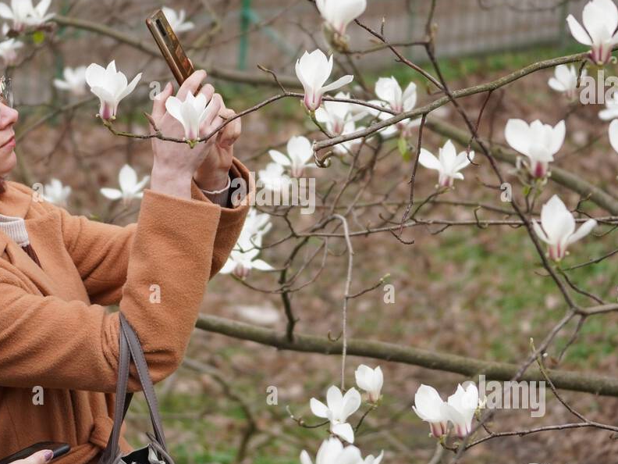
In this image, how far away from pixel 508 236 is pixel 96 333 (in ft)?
18.4

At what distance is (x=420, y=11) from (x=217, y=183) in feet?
25.1

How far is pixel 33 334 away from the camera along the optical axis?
1831 millimetres

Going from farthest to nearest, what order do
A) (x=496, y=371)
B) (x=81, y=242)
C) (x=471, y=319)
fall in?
1. (x=471, y=319)
2. (x=496, y=371)
3. (x=81, y=242)

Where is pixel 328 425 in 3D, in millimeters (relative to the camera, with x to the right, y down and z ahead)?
(36, 355, 2136)

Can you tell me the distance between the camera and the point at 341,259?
6.89 m

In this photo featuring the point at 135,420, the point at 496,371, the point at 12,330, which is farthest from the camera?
the point at 135,420

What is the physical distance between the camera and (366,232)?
105 inches

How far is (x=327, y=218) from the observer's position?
287 cm

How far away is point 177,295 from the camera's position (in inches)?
74.9

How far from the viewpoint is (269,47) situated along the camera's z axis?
30.8 feet

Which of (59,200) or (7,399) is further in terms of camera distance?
(59,200)

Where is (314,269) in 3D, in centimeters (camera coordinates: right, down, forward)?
(3, 23, 700)

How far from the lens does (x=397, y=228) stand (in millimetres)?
2362

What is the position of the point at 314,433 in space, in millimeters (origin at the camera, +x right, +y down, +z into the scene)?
(23, 910, 5239)

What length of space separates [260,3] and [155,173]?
7.69 m

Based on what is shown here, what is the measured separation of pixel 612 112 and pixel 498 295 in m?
3.27

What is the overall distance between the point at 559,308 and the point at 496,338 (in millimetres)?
448

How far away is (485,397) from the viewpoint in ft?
6.86

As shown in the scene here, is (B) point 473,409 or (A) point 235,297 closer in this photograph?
(B) point 473,409

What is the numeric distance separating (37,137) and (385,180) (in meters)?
2.51

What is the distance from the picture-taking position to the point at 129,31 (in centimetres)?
835
